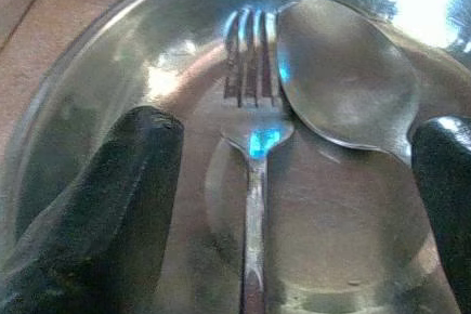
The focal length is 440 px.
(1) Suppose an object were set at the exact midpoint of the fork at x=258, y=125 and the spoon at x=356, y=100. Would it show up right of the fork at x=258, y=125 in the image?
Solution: yes
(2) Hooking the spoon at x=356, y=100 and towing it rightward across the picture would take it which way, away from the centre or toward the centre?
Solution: away from the centre
